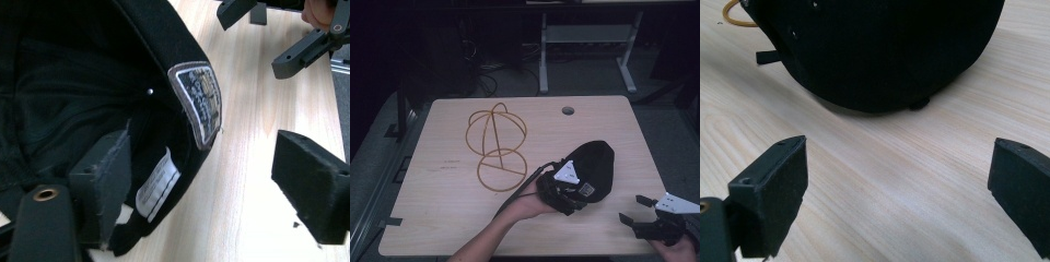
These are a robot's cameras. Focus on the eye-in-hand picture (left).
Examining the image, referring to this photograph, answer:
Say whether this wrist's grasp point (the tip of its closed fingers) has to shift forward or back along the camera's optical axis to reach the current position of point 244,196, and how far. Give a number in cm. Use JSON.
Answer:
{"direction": "forward", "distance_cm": 6.8}

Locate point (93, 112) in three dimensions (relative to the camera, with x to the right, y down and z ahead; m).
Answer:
(-0.071, -0.016, 0.209)

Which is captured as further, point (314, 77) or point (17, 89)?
point (314, 77)

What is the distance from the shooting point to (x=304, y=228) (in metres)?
0.17

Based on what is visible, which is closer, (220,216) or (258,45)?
(220,216)

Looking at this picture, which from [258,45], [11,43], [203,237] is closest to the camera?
[203,237]

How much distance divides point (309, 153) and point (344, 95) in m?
1.30

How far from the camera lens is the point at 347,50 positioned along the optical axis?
127.3 cm

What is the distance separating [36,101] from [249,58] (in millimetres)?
217

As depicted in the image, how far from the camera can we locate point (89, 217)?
0.233 feet

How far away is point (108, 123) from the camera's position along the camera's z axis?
0.683ft

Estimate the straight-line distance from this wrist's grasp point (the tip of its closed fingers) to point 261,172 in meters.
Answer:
0.10

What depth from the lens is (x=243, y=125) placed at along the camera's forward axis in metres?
0.22

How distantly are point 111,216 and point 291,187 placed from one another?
0.07 m

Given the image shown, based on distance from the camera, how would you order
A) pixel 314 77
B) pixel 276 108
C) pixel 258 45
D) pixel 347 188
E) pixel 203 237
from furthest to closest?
1. pixel 258 45
2. pixel 314 77
3. pixel 276 108
4. pixel 203 237
5. pixel 347 188

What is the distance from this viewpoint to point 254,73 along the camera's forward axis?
0.822ft

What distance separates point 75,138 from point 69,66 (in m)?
0.07

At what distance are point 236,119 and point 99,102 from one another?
4.94 inches

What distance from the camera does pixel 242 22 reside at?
11.73 inches

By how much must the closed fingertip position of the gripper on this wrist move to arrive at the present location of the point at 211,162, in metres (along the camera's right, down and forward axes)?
(0.018, 0.018, 0.083)

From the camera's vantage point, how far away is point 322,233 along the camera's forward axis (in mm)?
72

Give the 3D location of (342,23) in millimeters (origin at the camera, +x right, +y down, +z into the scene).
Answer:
(118, -76, 162)

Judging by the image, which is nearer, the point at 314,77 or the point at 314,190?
the point at 314,190

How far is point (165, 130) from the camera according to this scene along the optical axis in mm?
207

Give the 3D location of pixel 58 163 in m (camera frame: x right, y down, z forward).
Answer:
(-0.092, 0.026, 0.190)

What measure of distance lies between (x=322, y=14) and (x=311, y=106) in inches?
3.31

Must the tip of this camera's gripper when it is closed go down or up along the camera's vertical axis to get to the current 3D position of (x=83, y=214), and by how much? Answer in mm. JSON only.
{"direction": "down", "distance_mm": 17}
